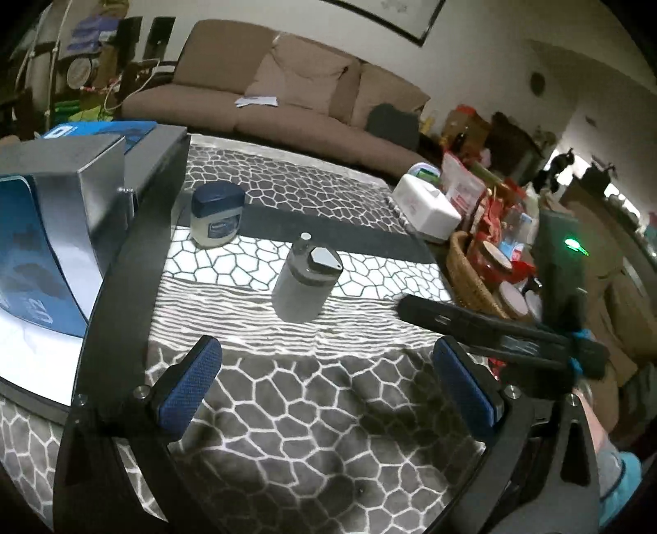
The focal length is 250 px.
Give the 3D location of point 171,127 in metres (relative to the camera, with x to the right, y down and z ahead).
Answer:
(-0.194, -0.171, 0.238)

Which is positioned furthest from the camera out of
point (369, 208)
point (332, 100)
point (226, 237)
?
point (332, 100)

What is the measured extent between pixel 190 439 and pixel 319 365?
0.15 meters

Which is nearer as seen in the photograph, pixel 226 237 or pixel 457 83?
pixel 226 237

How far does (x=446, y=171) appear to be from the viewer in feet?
2.01

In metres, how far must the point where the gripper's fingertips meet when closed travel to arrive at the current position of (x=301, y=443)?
0.13

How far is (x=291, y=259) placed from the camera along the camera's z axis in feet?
0.80

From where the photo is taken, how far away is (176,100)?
0.83 metres

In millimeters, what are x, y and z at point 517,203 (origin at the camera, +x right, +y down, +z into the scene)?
(467, -151, 478)

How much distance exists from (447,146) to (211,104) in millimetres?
1688

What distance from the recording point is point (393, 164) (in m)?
1.25

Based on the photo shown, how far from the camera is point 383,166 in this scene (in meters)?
1.24

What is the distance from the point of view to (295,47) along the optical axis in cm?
110.1

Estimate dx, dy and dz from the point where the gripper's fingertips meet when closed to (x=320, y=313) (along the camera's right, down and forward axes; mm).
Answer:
(-7, 24, 170)

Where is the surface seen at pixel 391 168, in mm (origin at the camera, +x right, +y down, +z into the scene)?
(349, -516, 1258)

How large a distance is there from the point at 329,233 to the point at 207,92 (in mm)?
1290

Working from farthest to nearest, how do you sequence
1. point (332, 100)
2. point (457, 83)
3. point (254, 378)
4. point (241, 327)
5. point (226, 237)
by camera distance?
point (457, 83) > point (332, 100) > point (226, 237) > point (241, 327) > point (254, 378)

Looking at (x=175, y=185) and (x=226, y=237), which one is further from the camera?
(x=226, y=237)

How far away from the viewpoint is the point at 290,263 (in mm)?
244

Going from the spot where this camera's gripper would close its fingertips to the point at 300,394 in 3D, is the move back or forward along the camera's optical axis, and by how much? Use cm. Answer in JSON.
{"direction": "forward", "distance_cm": 8.5}

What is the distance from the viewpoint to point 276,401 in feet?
0.66

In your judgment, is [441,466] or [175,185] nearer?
[441,466]

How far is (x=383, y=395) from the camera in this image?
0.24 m

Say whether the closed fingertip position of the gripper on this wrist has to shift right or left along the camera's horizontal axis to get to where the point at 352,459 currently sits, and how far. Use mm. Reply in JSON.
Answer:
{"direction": "right", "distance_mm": 24}

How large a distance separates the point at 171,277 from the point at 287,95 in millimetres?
1420

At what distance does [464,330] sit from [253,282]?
239 millimetres

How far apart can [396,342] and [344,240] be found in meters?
0.20
